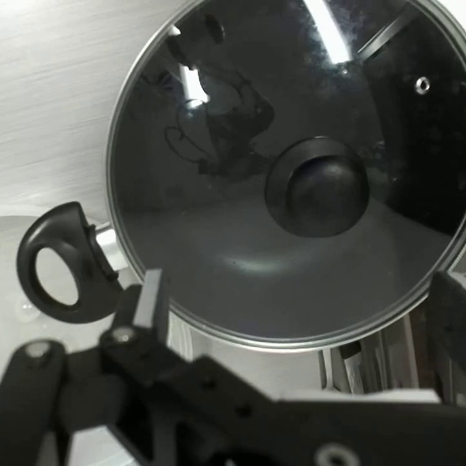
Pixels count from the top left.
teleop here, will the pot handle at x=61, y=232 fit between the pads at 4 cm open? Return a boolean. False
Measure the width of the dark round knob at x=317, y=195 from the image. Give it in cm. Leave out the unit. 5.6
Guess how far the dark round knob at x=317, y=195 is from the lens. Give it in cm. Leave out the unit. 25.7
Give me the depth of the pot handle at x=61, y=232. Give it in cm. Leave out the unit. 30.1
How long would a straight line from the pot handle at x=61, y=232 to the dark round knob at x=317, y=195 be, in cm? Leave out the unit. 16.0
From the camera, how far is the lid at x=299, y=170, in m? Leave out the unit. 0.260
